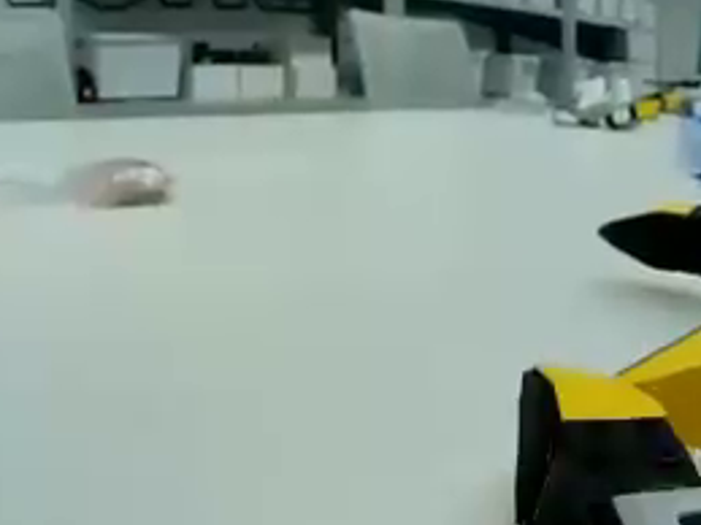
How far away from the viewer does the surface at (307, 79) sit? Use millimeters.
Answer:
approximately 2711 mm
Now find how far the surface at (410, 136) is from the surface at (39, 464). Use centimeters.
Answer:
approximately 72.7 cm
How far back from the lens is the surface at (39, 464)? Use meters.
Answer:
approximately 0.129 m
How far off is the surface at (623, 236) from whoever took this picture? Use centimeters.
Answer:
approximately 25.9 cm
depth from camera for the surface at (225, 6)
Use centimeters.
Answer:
approximately 269.7 cm
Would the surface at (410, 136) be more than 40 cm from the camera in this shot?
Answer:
yes
